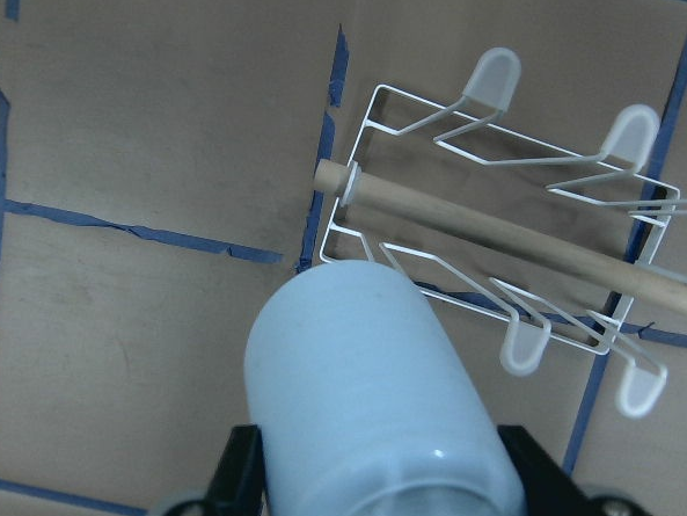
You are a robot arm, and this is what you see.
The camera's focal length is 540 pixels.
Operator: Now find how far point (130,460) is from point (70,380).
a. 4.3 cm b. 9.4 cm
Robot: b.
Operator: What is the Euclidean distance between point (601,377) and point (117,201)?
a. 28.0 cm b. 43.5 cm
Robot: b.
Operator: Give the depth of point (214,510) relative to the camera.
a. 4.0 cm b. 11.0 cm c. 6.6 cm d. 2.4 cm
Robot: b.
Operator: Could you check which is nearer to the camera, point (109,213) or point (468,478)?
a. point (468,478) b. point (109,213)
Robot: a.
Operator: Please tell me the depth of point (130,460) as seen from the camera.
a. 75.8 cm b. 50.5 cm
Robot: b.
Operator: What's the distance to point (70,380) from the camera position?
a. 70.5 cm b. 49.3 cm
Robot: b.
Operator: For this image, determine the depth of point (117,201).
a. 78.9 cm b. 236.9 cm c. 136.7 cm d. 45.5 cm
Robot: d.
